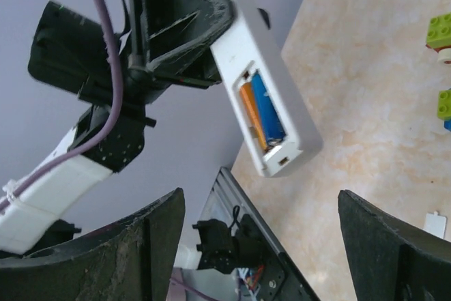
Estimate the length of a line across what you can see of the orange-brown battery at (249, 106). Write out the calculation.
Physical size ≈ 3.7 cm
Endpoints: (244, 84), (260, 145)
Size in the image = √((260 - 244)² + (145 - 84)²) = 63 px
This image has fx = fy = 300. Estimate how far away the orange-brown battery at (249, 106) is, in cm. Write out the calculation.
Distance = focal length × physical size / size in the image = 300 × 3.7 / 63 = 17.6 cm
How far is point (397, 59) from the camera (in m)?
0.45
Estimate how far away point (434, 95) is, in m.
0.39
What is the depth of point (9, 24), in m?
0.53
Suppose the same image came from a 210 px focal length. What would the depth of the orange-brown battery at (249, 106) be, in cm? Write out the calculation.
Distance = focal length × physical size / size in the image = 210 × 3.7 / 63 = 12.3 cm
